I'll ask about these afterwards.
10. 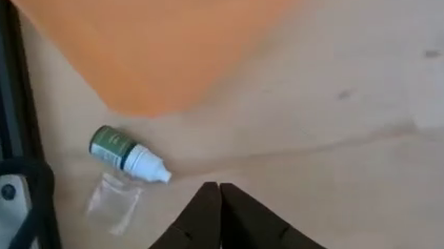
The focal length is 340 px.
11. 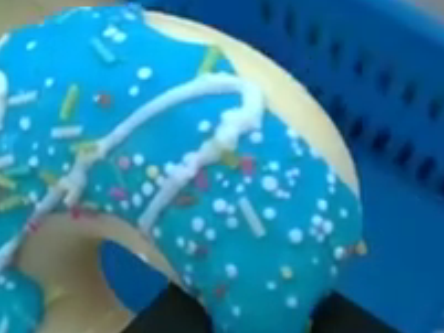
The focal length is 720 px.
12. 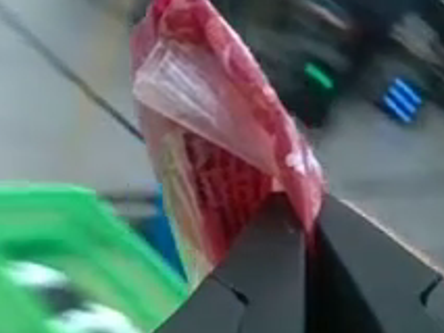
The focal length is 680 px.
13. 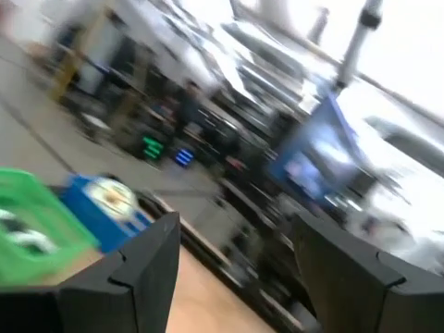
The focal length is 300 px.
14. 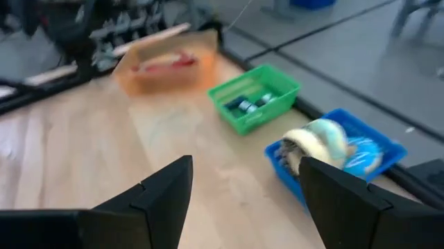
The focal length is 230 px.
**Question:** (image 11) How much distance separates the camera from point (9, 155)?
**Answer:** 9.3 cm.

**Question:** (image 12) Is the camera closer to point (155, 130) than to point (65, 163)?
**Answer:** Yes.

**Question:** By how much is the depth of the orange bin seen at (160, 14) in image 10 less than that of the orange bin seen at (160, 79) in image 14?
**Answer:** 35.4 cm.

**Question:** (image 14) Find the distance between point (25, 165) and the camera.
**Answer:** 46.7 cm.

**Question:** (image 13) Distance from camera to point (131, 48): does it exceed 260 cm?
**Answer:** Yes.

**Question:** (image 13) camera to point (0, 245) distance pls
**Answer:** 28.3 cm.

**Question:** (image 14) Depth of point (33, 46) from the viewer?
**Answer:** 230.4 cm.

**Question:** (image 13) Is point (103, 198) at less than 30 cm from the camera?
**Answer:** No.

